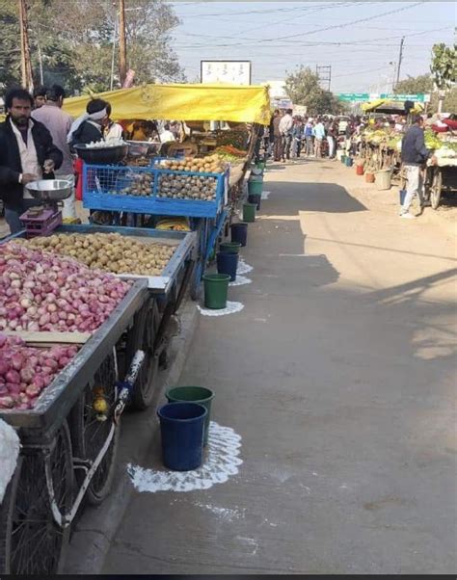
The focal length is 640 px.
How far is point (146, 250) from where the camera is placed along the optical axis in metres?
4.98

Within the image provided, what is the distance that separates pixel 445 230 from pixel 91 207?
757cm

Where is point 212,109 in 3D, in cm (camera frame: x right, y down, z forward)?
(-26, -296, 1055)

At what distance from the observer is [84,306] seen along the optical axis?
10.8 ft

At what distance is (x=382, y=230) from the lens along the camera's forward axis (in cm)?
1220

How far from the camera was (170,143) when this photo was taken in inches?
504

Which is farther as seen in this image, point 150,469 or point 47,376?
point 150,469

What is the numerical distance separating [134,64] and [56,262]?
53.6 meters

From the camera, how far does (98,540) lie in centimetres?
304

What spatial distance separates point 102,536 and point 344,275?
20.6 feet

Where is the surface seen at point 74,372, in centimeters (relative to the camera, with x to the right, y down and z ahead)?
(-58, 31, 244)

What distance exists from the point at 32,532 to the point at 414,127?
1212cm

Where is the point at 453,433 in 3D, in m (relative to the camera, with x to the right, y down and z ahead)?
(1.55, 0.99, 4.45)

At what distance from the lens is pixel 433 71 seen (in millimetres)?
35281

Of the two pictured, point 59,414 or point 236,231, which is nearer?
point 59,414

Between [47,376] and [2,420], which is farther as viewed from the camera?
[47,376]

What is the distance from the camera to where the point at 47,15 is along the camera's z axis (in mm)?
51812

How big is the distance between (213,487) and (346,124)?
38.3 meters

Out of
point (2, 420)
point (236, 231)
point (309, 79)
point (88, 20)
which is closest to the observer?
point (2, 420)

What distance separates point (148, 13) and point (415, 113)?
137 ft

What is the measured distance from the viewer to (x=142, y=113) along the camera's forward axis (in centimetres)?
1061

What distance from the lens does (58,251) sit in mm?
4652

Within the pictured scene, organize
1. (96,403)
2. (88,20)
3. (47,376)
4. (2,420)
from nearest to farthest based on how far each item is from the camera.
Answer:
(2,420) → (47,376) → (96,403) → (88,20)
